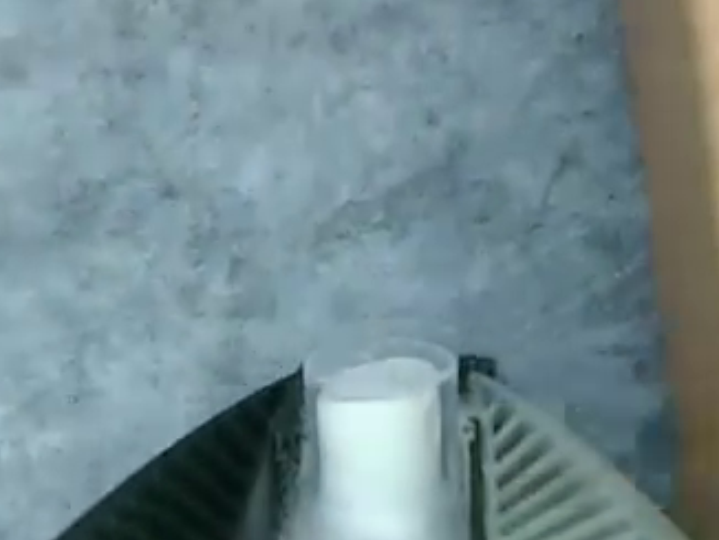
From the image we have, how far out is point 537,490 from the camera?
0.106 meters

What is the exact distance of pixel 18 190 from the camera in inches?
4.37

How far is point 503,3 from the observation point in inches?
3.93

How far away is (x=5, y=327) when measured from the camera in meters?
0.118

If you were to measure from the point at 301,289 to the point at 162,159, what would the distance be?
0.021 m

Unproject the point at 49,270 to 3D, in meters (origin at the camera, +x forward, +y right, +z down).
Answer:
(0.114, -0.036, 0.000)

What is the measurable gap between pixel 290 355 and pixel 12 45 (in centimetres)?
4.6

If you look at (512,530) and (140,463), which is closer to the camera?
(512,530)

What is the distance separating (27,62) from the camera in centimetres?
10.6

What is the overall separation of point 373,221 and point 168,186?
0.023m

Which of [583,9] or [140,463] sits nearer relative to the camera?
[583,9]

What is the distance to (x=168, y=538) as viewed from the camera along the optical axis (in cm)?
10.2

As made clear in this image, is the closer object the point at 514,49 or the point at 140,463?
the point at 514,49

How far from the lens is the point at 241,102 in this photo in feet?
0.346

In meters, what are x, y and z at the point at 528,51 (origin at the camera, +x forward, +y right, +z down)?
(0.101, 0.017, -0.022)

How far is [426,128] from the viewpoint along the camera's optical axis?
105 millimetres

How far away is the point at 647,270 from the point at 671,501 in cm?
3.0

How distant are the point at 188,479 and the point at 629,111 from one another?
0.203 feet

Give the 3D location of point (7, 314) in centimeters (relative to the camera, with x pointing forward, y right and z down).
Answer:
(11.7, -4.1, 0.5)

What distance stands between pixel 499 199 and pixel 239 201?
0.093ft

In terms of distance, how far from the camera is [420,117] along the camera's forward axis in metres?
0.105
